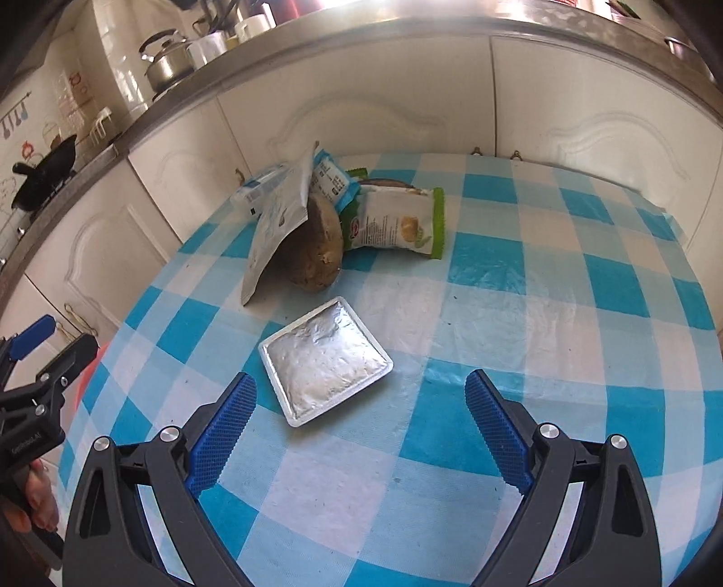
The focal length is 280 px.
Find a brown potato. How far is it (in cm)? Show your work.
Location: (316, 251)
Endpoints: (296, 284), (335, 210)
Apparent size = √((335 - 296)² + (284 - 210)²) = 84 px
True size ≈ 5.6 cm
Depth = focal length · true size / apparent size = 280 · 5.6 / 84 = 18.7 cm
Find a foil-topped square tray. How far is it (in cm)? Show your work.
Location: (324, 359)
Endpoints: (273, 388), (369, 330)
Apparent size = √((369 - 273)² + (388 - 330)²) = 112 px
True size ≈ 6.4 cm
Depth = focal length · true size / apparent size = 280 · 6.4 / 112 = 16.0 cm
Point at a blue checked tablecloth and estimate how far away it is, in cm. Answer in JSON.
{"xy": [520, 316], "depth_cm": 15.2}
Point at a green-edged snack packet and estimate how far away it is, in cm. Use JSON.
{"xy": [393, 224], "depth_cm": 19.1}
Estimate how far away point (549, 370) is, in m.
0.126
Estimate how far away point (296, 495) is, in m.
0.112
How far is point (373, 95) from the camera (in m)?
0.279
